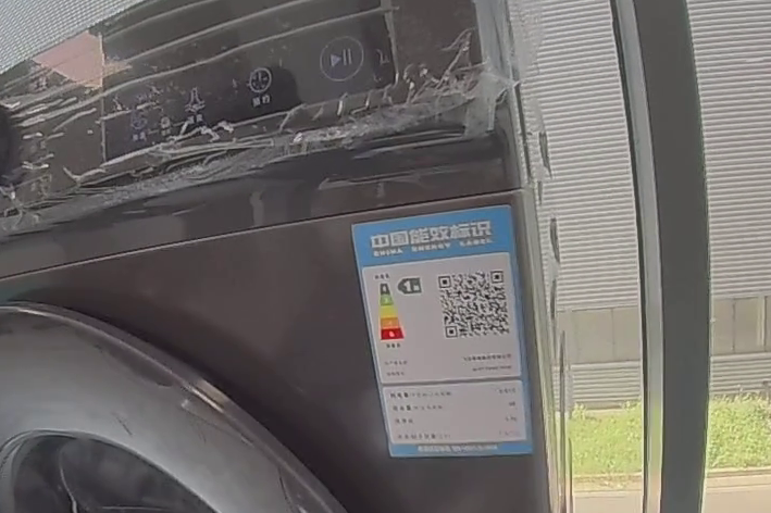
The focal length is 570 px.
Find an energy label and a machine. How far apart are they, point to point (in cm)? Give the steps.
Energy label: pixel (442, 278), depth ≈ 22.8 cm
Machine: pixel (202, 296), depth ≈ 26.5 cm
Gap in the image plane ≈ 11.1 cm
Depth gap = 26.5 - 22.8 = 3.7 cm
Total distance = √(gap in the image plane² + depth gap²) = √(11.1² + 3.7²) = 11.7 cm
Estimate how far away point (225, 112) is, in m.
0.226
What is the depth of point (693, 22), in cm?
64.4
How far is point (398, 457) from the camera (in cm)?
26.1
